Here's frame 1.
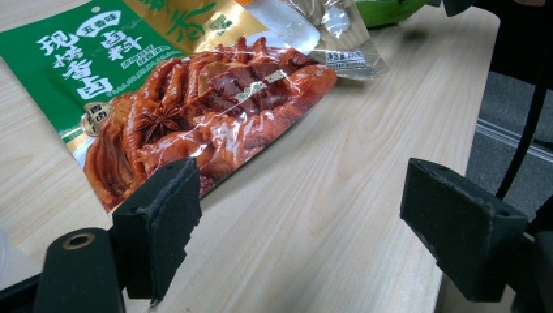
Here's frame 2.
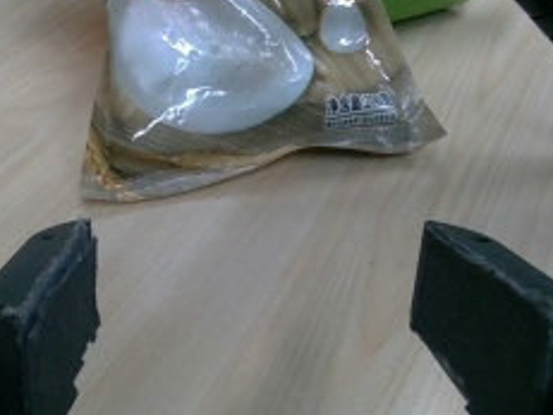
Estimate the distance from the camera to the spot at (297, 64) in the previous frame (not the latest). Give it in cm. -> roughly 19.8 centimeters
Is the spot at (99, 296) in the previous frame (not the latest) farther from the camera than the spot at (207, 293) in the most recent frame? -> nope
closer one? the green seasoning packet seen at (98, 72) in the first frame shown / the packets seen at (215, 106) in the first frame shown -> the packets
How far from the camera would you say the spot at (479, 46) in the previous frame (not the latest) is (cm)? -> roughly 30.2 centimeters
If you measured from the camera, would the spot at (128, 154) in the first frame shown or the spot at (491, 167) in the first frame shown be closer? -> the spot at (128, 154) in the first frame shown
